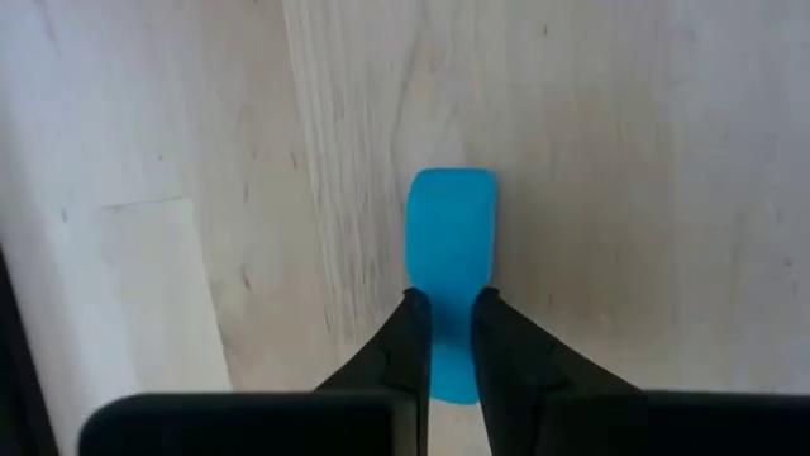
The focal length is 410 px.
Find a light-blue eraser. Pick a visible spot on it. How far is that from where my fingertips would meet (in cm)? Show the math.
Where the fingertips would meet: pixel (446, 305), depth ≈ 11.0 cm
Light-blue eraser: pixel (451, 196), depth ≈ 8.8 cm
Forward = object depth - fingertip depth = 8.8 - 11.0 = -2.2 cm
Right of the fingertips ≈ -0.1 cm
Down from the fingertips ≈ -2.7 cm
Total distance = √(forward² + right² + down²) = √((-2.2)² + (-0.1)² + (-2.7)²) = 3.5 cm
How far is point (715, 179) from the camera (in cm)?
7.9
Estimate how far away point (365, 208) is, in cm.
10.5
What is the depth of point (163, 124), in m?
0.122
